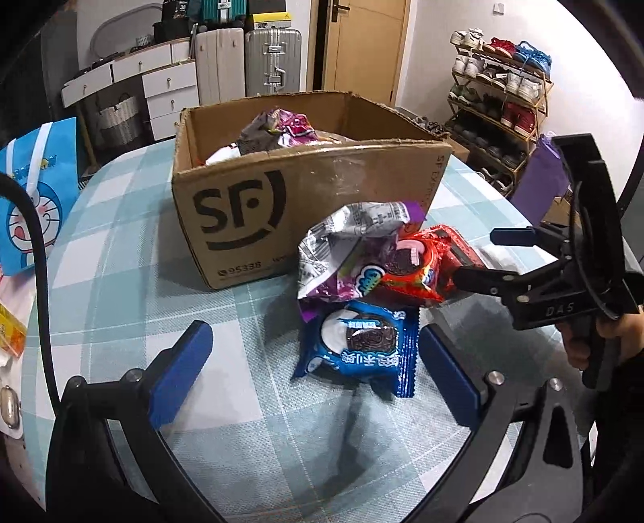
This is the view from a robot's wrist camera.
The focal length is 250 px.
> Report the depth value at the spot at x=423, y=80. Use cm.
215 cm or so.
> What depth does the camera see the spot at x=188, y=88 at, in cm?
Maybe 141 cm.
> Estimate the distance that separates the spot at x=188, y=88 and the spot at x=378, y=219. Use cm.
Best guess: 201 cm.
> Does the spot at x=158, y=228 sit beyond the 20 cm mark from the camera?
yes
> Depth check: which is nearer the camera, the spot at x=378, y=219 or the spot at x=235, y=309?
Going with the spot at x=378, y=219.
